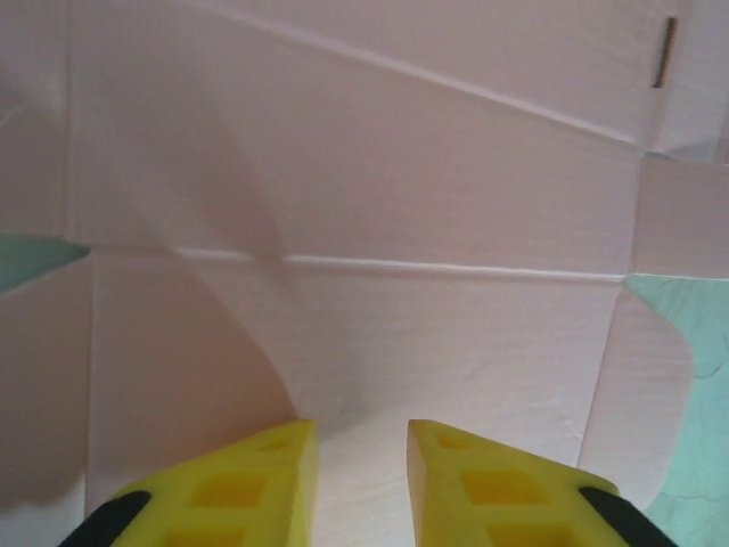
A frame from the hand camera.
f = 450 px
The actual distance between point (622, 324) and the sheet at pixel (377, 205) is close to 10.2 cm.
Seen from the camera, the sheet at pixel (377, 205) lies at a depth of 9.4 cm.
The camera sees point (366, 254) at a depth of 9.5 cm.
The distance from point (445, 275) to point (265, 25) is 6.4 cm.
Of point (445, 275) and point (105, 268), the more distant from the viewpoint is point (445, 275).
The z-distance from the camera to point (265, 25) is 7.8 cm.
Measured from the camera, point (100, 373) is 7.5 cm away.
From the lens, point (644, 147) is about 13.5 cm away.
